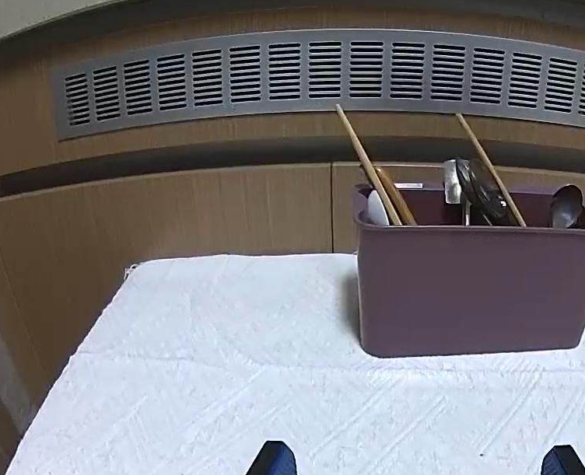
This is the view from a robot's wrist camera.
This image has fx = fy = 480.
Q: Determine whether the surface at (21, 414) or the surface at (364, 390) is closer to the camera.
A: surface at (364, 390)
Q: Determine whether the surface at (569, 402) or the surface at (440, 213) is closer to the camera.
A: surface at (569, 402)
Q: Determine whether the surface at (252, 63) or the surface at (26, 272) is closer to the camera.
A: surface at (252, 63)
